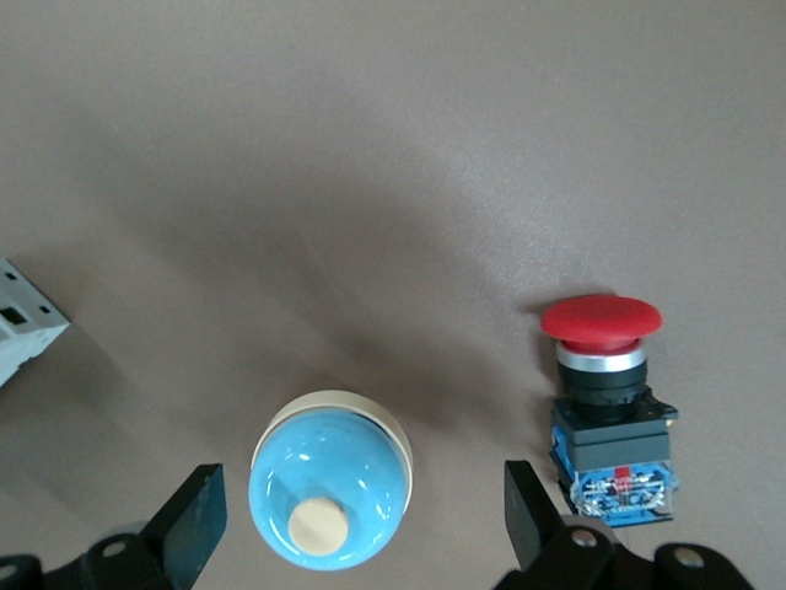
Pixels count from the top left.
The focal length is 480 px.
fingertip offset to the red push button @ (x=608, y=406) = Right: 3 inches, up: 1 inch, back: 0 inches
